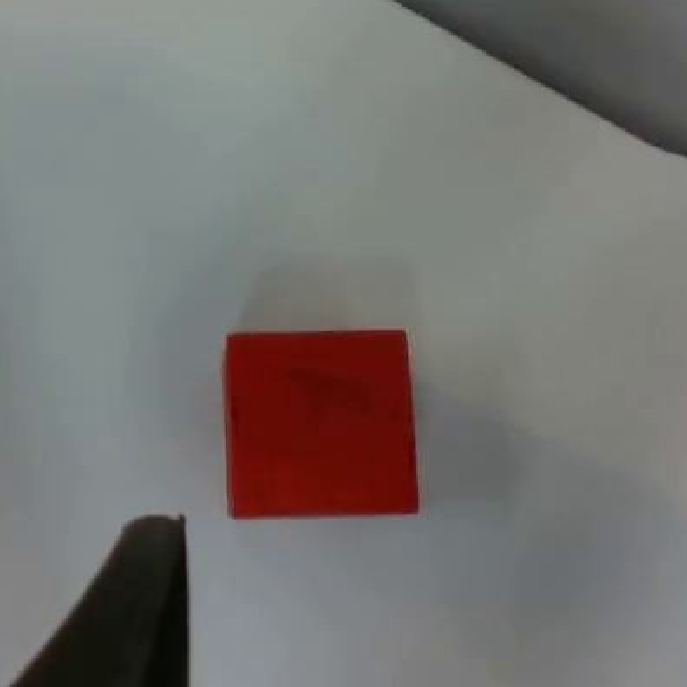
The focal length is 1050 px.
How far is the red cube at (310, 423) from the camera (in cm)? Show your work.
Actual size ≈ 4.9 cm
Edges: (226, 426), (411, 421)
Size in pixels = √((411 - 226)² + (426 - 421)²) = 185 px
Depth = focal length · actual size / size in pixels = 1050 · 4.9 / 185 = 27.8 cm
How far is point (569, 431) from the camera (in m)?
0.328
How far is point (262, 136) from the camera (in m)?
0.347
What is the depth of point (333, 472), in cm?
27.3
